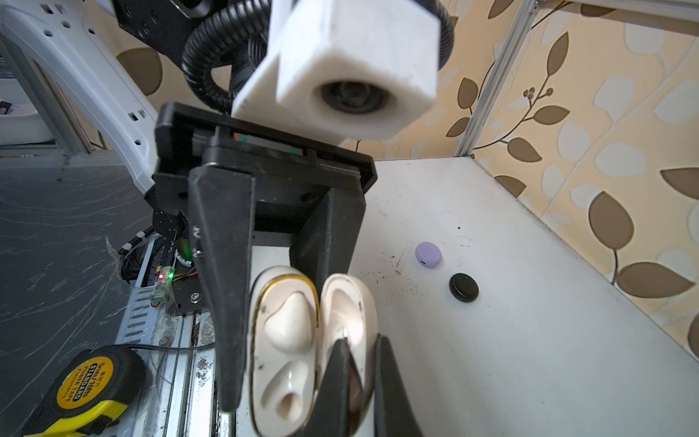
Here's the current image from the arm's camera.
### farther from camera: the cream oval plastic charging case at (261, 364) than the closed lilac pebble-shaped case at (427, 255)? Yes or no?
No.

### What is the direct line distance between the closed lilac pebble-shaped case at (427, 255) and the socket at (285, 387)? [mm] Just the number.
401

### From the camera, how far is the point at (501, 223)? [mm] Just the number.
586

### Between the cream oval plastic charging case at (261, 364) and the closed black round case at (462, 287), what's the distance? [mm] Just the number.
402

### Which is the more faraway one, the socket at (285, 387) or the closed black round case at (462, 287)?
closed black round case

### Find which of the point at (219, 226) and the point at (542, 274) lies farther from the camera.
point at (542, 274)

### Estimate the extra distance from the camera to the point at (508, 284) compared with the point at (257, 409). [mm] Just the number.
369

### What's the spatial distance between the point at (501, 223) and the point at (257, 409)? [mm] Just the number.
641

